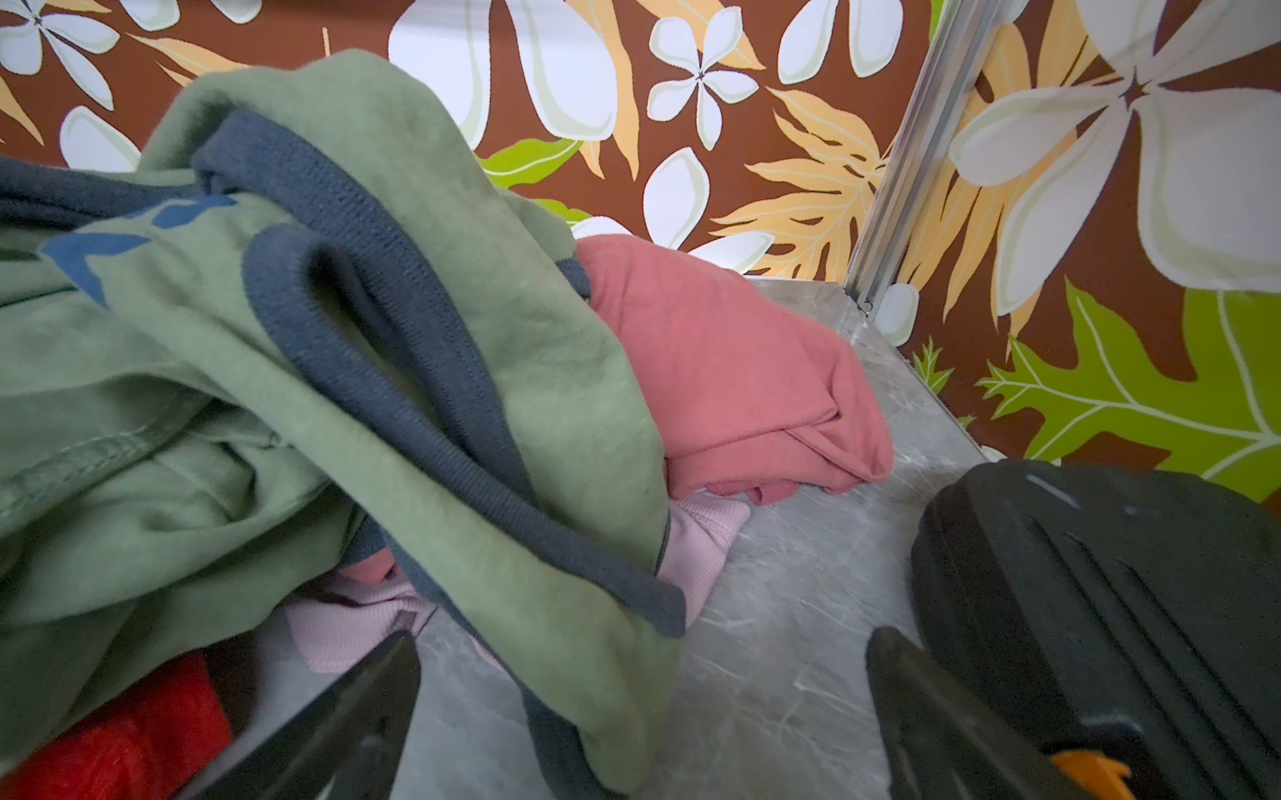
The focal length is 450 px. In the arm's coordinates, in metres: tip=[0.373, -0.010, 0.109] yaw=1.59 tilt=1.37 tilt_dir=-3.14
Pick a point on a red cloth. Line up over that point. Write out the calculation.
Red cloth: at (149, 740)
Going straight down, the gripper lands at: (624, 725)
Error right in the image ~ -0.139 m
Error up in the image ~ 0.004 m
Image right, in the arm's axes = (cos(yaw), sin(yaw)) = (cos(1.59), sin(1.59)) = (-0.019, 1.000)
Image up, in the arm's axes = (-sin(yaw), cos(yaw)) = (-1.000, -0.019)
Move = error right * image right + error up * image up = -0.139 * (-0.019, 1.000) + 0.004 * (-1.000, -0.019) = (-0.001, -0.139) m
Goal = tip + move = (0.373, -0.010) + (-0.001, -0.139) = (0.372, -0.149) m
Length of the move = sqrt((-0.001)**2 + (-0.139)**2) = 0.139 m
Lined up to begin with (within 0.02 m)? 0.139 >= 0.02, so no
